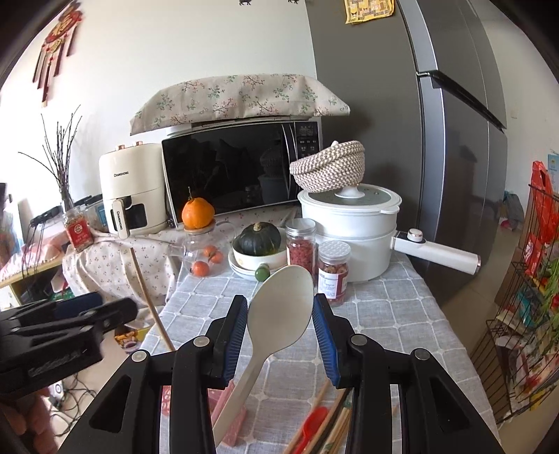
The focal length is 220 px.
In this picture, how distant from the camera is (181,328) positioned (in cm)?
36.6

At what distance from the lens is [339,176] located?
1.295 ft

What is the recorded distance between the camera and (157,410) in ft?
0.156

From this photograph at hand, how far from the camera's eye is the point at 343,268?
36.7cm

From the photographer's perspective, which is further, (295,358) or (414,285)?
(414,285)

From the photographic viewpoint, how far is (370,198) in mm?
422

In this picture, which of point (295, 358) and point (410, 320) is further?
point (410, 320)

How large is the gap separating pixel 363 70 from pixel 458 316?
974mm

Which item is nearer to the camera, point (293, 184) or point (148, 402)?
point (148, 402)

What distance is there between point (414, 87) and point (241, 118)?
472 millimetres

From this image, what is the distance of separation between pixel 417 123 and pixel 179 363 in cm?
62.7

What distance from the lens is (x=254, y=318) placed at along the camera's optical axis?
4.45 inches

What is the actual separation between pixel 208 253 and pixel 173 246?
0.119 m

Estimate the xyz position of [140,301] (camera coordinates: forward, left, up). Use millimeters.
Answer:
(573, 456, -180)

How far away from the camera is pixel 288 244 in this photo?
16.37 inches

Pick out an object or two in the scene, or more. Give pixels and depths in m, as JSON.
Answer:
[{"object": "microwave", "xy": [241, 168], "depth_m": 0.552}, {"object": "white pot", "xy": [349, 224], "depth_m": 0.379}, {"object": "white spoon", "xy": [280, 313], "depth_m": 0.112}]

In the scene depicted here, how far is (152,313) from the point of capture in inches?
7.21

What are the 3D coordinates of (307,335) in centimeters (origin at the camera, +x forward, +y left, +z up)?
(34.4, -4.5, -15.3)
